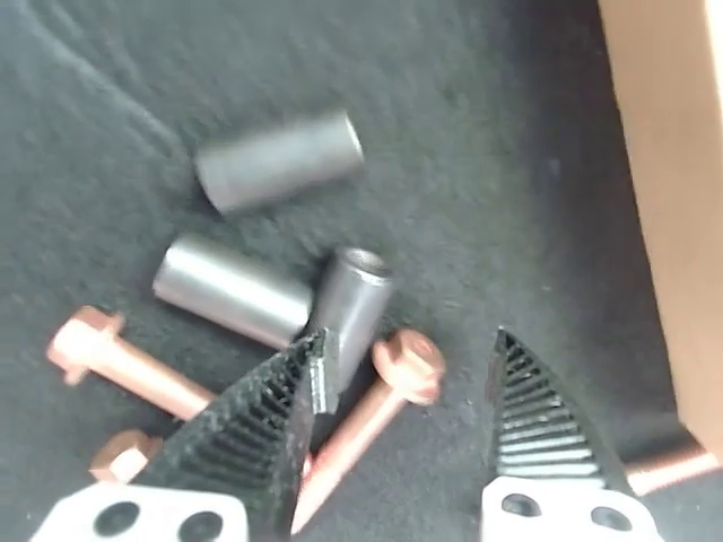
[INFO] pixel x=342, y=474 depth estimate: 15.9 cm.
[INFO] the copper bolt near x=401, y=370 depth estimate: 13.1 cm.
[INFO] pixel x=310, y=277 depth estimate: 13.7 cm.
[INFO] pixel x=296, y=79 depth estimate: 12.1 cm.
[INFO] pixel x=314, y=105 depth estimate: 12.3 cm.
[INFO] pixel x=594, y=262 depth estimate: 13.9 cm.
